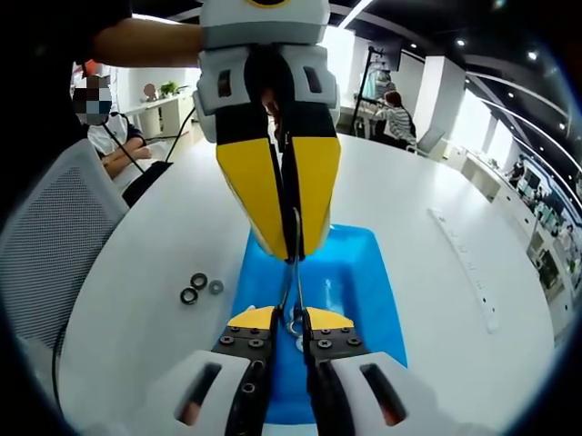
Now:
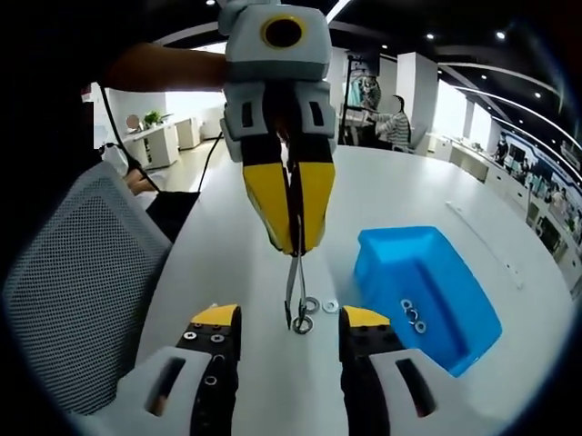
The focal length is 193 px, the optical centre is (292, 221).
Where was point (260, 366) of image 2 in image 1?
[142, 318]
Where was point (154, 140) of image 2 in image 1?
[167, 109]
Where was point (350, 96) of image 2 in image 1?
[366, 88]
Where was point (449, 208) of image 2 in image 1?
[429, 215]
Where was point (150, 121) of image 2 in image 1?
[166, 91]
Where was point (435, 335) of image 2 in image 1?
hidden
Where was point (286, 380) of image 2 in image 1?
[154, 337]
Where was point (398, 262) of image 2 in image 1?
[316, 262]
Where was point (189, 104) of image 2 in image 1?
hidden
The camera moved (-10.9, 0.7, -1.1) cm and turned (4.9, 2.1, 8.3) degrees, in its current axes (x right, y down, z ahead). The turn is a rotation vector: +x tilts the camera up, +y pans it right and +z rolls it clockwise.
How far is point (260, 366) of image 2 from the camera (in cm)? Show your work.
In image 1: (142, 318)
Lens distortion: too large to triangulate
Depth ≈ 12.5 cm
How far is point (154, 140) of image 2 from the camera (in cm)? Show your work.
In image 1: (167, 109)
Lens distortion: too large to triangulate
Depth ≈ 237.5 cm
